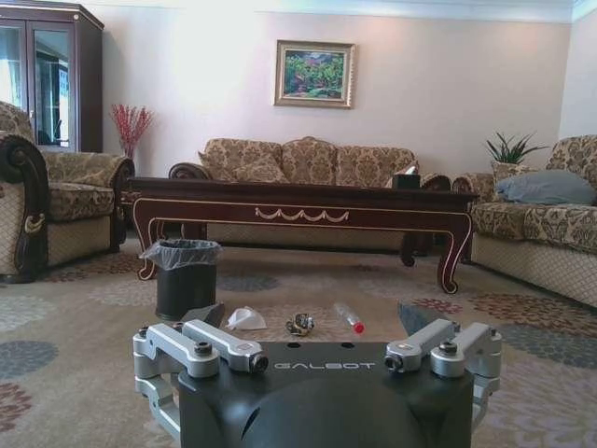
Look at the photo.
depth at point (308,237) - 9.7 ft
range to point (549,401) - 2.8 ft
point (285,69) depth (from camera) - 12.2 ft
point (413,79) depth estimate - 12.2 ft
